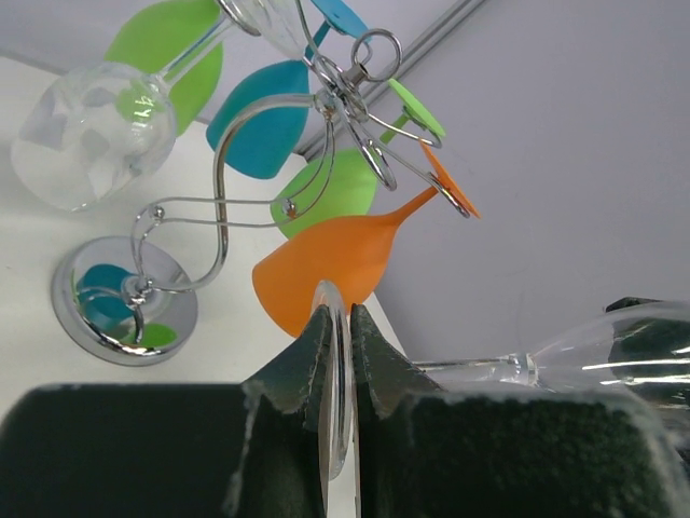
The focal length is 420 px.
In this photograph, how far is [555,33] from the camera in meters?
0.72

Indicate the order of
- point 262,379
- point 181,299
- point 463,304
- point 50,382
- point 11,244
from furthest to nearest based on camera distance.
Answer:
point 463,304, point 181,299, point 11,244, point 50,382, point 262,379

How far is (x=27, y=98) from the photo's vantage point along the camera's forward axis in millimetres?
490

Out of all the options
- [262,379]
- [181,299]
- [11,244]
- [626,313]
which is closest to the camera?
[262,379]

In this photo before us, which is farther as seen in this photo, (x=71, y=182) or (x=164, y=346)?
(x=164, y=346)

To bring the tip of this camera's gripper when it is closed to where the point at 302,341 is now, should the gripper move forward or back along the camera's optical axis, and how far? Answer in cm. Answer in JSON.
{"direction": "back", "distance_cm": 4.3}

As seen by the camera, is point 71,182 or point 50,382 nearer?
point 71,182

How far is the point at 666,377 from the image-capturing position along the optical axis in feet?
0.75

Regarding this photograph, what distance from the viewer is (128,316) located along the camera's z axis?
0.42 metres

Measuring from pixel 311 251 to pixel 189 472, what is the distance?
0.29 meters

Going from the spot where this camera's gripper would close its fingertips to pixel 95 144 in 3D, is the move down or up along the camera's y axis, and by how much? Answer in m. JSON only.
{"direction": "up", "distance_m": 0.094}

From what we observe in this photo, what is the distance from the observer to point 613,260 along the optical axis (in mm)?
665

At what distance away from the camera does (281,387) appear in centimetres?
7.7

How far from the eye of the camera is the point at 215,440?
0.03 meters

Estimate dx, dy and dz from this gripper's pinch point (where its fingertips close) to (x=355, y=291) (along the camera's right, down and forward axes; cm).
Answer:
(0.7, 0.4, 17.4)

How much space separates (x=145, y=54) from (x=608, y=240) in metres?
0.68

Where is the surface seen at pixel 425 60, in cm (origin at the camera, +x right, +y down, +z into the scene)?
(16.3, -41.3, 85.7)

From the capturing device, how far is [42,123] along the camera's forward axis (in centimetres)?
27.4

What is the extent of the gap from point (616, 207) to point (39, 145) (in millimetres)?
741

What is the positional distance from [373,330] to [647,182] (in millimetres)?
707

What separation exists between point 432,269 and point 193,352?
0.52m

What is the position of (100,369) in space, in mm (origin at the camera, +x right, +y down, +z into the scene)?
(-228, 99, 390)

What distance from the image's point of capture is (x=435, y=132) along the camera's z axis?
1.213 ft

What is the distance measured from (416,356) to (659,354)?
2.147 feet

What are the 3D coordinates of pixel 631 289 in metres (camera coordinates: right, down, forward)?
(0.447, 0.041, 0.655)

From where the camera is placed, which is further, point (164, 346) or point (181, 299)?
point (181, 299)

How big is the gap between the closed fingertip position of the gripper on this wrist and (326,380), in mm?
62
